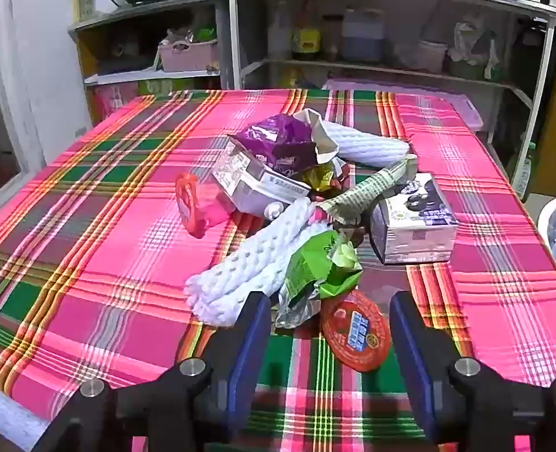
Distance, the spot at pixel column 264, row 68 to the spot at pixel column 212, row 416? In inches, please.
57.3
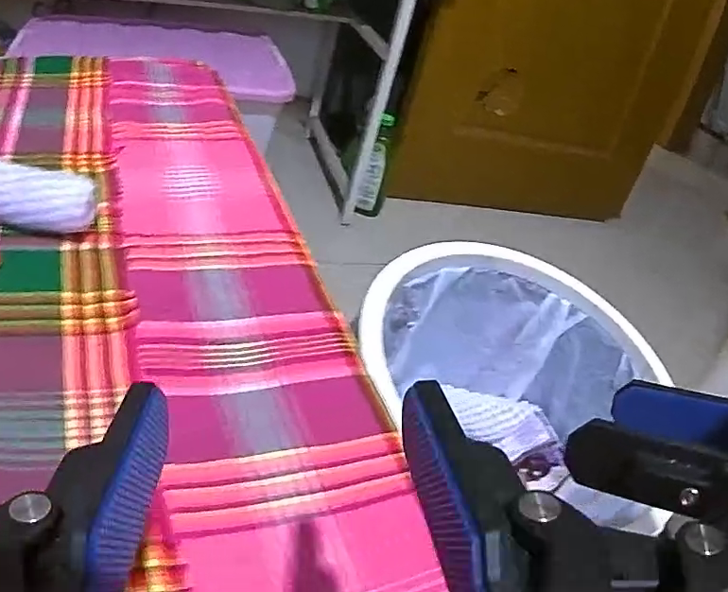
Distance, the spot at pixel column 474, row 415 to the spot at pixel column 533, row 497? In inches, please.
14.3
